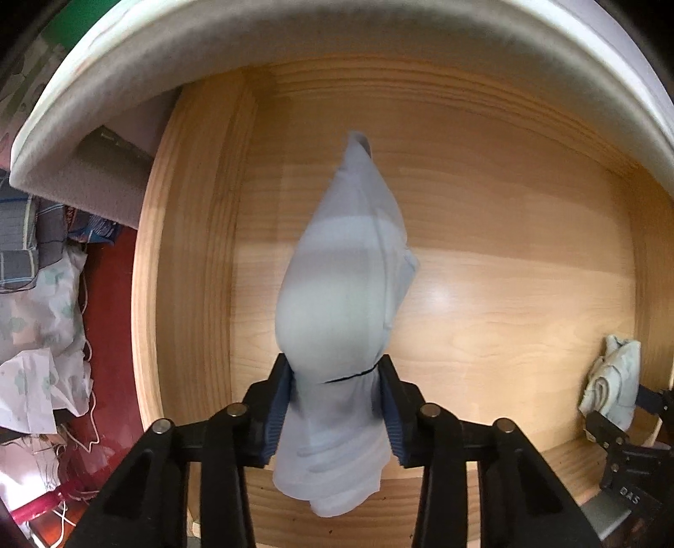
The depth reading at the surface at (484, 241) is 13.9 cm.
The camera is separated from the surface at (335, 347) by 9.4 cm.
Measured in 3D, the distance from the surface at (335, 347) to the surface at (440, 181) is 12.1 cm.
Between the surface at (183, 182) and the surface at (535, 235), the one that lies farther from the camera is the surface at (535, 235).
